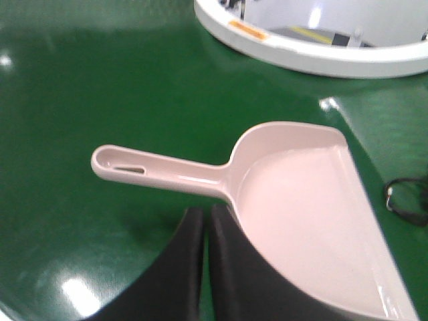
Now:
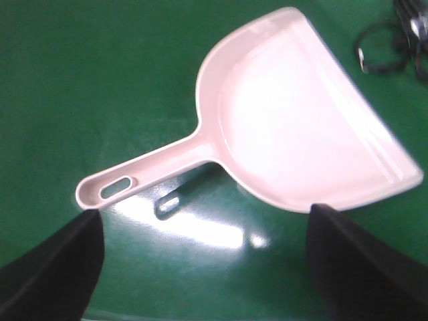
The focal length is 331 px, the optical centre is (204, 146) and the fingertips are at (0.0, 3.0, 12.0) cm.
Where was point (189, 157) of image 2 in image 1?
[203, 183]
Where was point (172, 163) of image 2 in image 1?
[185, 179]
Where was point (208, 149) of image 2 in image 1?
[223, 186]
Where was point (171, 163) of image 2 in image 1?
[184, 179]
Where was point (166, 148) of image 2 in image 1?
[188, 164]
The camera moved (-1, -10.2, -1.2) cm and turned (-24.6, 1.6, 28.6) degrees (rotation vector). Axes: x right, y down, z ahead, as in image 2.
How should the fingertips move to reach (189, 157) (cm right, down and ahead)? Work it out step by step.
Same point in image 1: (203, 183)
Lens distortion: small
With the camera's turn undone = (203, 183) rotated by (24.6, -1.6, -28.6) degrees = (176, 41)
Disparity in y = 41 - 157 = -116 px
Pixels from centre = 41 - 146 = -105 px
Depth = (focal length * move down - pixels from centre * move ahead) / disparity = (331 * (-10.2) - (-105) * (-1.2)) / (-116) = (-3376.2 - 126) / (-116) = -3502.2 / (-116) = 30.2 cm
Right of the camera = (x - centre x) * depth / focal length = (189 - 204) * 30.2 / 331 = -1.4 cm
Down from the camera = (y - centre y) * depth / focal length = (157 - 146) * 30.2 / 331 = 1.0 cm
Offset = (right, down, depth) - fingertips = (-1.4, 1.0, 30.2) - (0.0, 3.0, 12.0) = (-1.4, -2.0, 18.2) cm
Would the fingertips close on that exact spot? no
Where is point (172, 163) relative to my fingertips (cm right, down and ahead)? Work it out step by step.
Same point in image 1: (185, 179)
Lens distortion: small
With the camera's turn undone = (185, 179) rotated by (24.6, -1.6, -28.6) degrees = (158, 47)
Disparity in y = 47 - 163 = -116 px
Pixels from centre = 47 - 146 = -99 px
Depth = (focal length * move down - pixels from centre * move ahead) / disparity = (331 * (-10.2) - (-99) * (-1.2)) / (-116) = (-3376.2 - 118.8) / (-116) = -3495 / (-116) = 30.1 cm
Right of the camera = (x - centre x) * depth / focal length = (172 - 204) * 30.1 / 331 = -2.9 cm
Down from the camera = (y - centre y) * depth / focal length = (163 - 146) * 30.1 / 331 = 1.5 cm
Offset = (right, down, depth) - fingertips = (-2.9, 1.5, 30.1) - (0.0, 3.0, 12.0) = (-2.9, -1.5, 18.1) cm
Would the fingertips close on that exact spot? no
